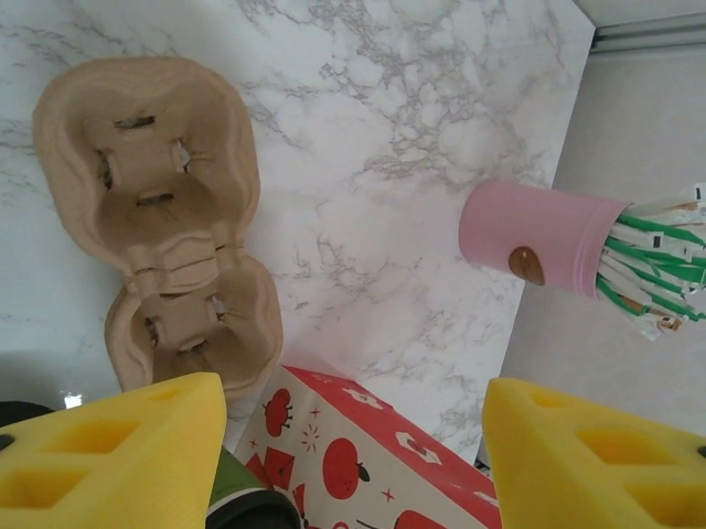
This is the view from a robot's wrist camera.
Q: If the image were cropped to keep only x < width / 2, would the green cup at column 241, row 501 be cut out?
A: no
Q: If a cloth were dragged sideways across the view toward the left, which would be the final one it met, the brown pulp two-cup carrier or the pink cup at column 519, row 228?
A: the brown pulp two-cup carrier
Q: Suppose a caption reads 'the pink cup at column 519, row 228 appears on the right side of the brown pulp two-cup carrier'. Is the caption in error?
A: no
Q: Imagine walking toward the camera from a point far beyond both objects along its line of sight. Which would you reach first, the pink cup at column 519, row 228 or the green cup at column 241, row 501?
A: the pink cup
Q: Starting at the camera, which would the arm touch after the shorter straight move, the brown pulp two-cup carrier or the pink cup at column 519, row 228?
A: the brown pulp two-cup carrier
